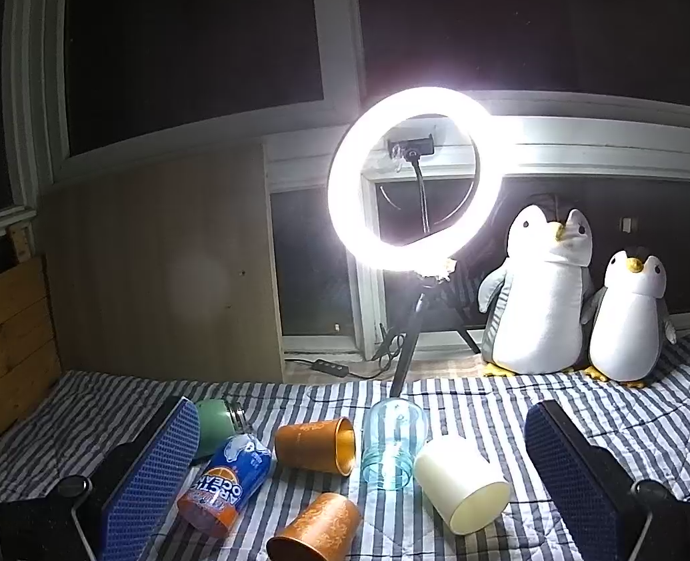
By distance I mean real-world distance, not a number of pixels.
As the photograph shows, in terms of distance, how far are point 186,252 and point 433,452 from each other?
0.522 m

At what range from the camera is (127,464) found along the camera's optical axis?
0.077 metres

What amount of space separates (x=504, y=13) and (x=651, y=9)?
1.085 ft

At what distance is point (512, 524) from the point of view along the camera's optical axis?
1.184 ft

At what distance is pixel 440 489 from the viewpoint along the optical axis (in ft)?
1.229

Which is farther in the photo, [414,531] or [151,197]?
[151,197]

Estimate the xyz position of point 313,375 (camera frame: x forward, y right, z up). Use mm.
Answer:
(737, -59, -174)

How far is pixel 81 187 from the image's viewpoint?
0.714 meters

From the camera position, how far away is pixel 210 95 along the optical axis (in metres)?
0.667

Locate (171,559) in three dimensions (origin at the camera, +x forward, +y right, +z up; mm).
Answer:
(350, -196, -308)

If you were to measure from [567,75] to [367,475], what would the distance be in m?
0.718

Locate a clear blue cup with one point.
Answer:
[394,452]

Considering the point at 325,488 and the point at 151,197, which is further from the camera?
the point at 151,197

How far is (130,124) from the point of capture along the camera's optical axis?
0.707 meters

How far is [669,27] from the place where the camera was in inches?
19.75

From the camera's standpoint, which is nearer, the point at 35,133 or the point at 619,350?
the point at 619,350

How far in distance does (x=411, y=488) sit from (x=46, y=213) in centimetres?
90.5

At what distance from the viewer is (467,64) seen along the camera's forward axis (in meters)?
0.617
